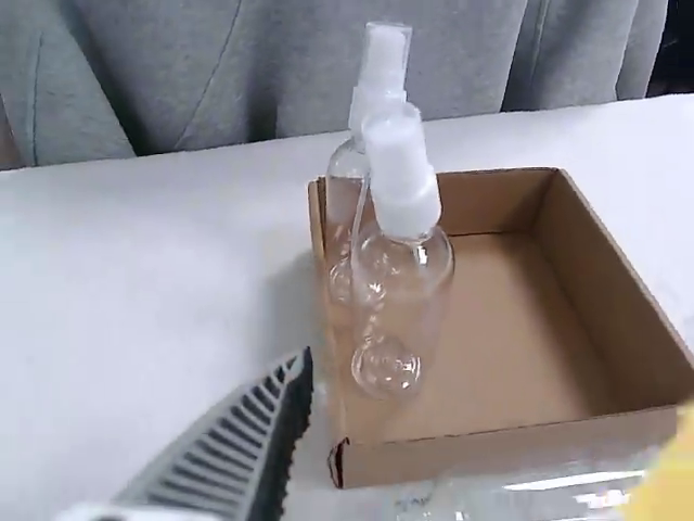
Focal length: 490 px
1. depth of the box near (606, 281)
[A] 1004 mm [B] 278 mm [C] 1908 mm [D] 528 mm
B
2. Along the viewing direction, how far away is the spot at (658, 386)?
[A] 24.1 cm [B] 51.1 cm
A
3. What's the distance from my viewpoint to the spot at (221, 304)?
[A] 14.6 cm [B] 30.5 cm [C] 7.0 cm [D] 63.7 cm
B
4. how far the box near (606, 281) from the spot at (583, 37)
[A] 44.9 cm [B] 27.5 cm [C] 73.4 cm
B
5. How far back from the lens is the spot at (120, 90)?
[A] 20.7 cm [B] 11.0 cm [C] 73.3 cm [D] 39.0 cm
D
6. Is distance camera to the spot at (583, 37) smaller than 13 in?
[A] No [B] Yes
A
